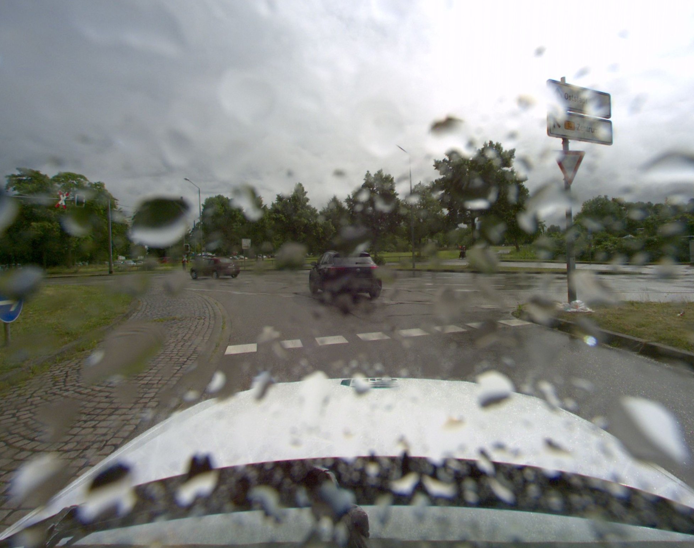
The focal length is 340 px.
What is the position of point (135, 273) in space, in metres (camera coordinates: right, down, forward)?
(-25.87, -0.17, 43.90)

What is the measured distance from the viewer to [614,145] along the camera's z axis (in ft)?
21.7

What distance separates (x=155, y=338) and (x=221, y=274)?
17.3 metres

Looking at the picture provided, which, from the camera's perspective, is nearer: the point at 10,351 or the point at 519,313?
the point at 10,351

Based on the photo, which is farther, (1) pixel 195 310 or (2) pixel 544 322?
(1) pixel 195 310

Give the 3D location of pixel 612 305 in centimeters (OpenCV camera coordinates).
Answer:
(581, 67, 729)

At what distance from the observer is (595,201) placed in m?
6.94

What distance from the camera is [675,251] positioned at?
23923 millimetres

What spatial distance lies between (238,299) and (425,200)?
98.5 feet

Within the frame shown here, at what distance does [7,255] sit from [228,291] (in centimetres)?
5790

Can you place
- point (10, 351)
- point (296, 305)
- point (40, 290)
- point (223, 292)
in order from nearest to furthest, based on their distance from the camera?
point (10, 351), point (296, 305), point (223, 292), point (40, 290)

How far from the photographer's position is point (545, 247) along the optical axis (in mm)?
35478

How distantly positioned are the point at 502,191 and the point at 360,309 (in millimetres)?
17576

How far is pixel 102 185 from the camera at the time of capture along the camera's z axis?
50.6m

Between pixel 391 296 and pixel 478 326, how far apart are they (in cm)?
389

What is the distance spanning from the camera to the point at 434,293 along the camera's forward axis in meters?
11.8

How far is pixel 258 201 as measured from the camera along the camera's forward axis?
49590 mm

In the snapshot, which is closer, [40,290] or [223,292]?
[223,292]

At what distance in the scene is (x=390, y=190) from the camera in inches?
1298

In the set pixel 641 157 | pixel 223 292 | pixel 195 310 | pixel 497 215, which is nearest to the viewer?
pixel 641 157

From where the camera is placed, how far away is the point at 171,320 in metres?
8.03

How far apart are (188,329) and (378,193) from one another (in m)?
27.6

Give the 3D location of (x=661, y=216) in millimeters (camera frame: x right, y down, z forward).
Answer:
(68252, -12380, 70373)
